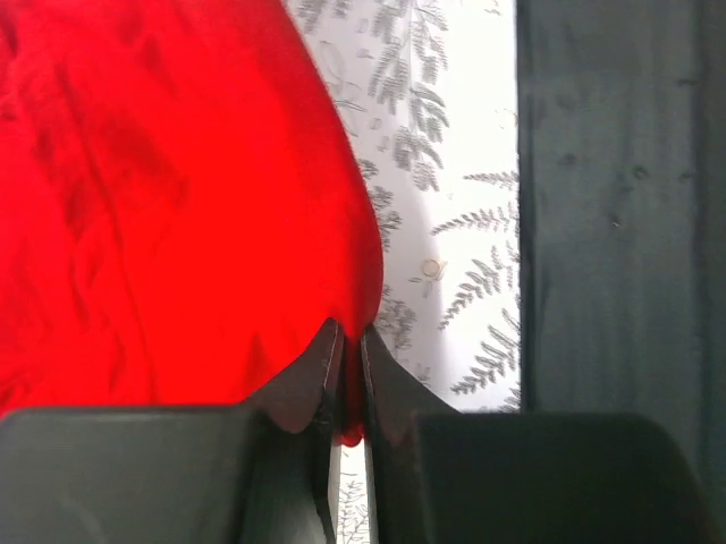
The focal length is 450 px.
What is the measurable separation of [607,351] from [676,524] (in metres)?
0.180

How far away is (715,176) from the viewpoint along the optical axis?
6.90 inches

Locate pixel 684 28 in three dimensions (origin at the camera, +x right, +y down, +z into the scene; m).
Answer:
(0.134, -0.100, 0.178)

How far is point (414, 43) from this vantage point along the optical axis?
0.203m

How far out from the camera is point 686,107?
0.584 ft

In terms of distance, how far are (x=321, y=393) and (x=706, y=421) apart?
0.176 meters

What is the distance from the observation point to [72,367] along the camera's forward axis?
0.758 ft

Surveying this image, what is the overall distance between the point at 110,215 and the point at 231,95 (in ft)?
0.303

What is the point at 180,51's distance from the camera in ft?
0.686

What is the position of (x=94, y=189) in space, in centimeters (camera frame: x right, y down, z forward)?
(-13.3, -4.4, 22.6)

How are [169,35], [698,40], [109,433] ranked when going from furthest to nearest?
[169,35] → [698,40] → [109,433]

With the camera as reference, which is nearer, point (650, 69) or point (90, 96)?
point (650, 69)

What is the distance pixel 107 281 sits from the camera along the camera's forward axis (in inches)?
8.98

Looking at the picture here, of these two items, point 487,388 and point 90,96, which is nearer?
point 487,388

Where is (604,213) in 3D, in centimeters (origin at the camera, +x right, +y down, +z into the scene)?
(10.5, -2.6, 18.6)

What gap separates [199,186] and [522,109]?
153 millimetres

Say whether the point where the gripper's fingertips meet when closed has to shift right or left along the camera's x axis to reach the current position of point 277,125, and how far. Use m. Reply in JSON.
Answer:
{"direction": "left", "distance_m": 0.030}

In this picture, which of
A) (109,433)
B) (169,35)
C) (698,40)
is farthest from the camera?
(169,35)

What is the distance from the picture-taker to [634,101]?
0.183m

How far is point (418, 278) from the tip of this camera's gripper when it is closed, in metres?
0.064

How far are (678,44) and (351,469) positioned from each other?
0.231 m

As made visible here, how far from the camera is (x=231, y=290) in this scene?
0.210 m

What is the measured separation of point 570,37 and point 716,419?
16.9 cm

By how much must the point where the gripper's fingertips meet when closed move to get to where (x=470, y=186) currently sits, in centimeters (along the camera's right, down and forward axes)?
(5.3, -5.8, 4.8)

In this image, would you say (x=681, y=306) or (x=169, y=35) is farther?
(x=169, y=35)

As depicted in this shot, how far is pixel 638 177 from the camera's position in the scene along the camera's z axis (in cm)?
18.3

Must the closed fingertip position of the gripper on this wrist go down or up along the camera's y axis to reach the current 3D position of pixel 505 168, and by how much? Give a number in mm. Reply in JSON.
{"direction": "up", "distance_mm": 65}
